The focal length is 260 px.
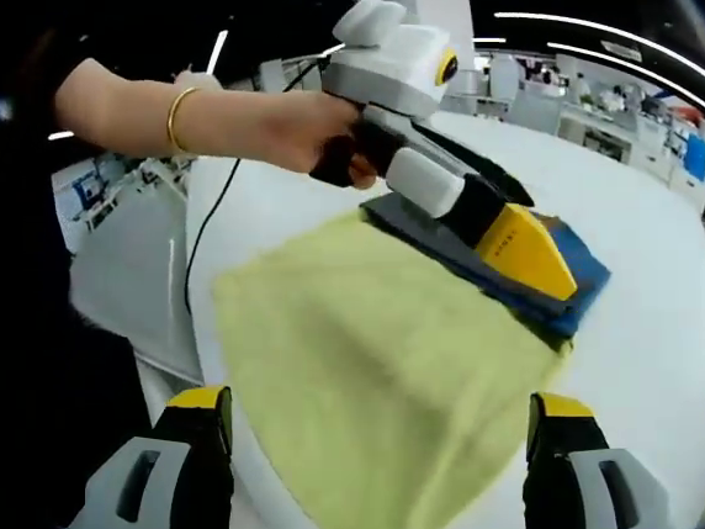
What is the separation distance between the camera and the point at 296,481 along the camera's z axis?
0.13 meters

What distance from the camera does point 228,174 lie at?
2.589 feet

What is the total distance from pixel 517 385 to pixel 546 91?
2.48 m

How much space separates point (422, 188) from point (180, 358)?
282mm

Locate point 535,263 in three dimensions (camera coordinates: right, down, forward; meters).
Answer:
(0.087, -0.001, 0.103)

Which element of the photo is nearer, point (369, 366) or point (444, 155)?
point (444, 155)

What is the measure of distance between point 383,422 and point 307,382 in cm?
7.0

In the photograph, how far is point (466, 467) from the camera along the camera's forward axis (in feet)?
0.39

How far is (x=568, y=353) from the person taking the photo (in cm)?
15.4

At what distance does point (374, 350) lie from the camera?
207 mm

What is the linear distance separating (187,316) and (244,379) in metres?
0.17

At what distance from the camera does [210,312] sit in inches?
11.08

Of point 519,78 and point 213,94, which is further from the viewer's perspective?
point 519,78

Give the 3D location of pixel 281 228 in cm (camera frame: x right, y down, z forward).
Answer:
(-11.1, -5.6, 39.7)

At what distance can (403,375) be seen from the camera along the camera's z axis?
185mm

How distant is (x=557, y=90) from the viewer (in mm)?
1380

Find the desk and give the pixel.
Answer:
[657, 326]

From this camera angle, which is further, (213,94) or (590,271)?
(590,271)

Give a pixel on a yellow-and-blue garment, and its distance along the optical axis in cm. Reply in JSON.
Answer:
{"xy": [374, 363], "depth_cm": 19.8}
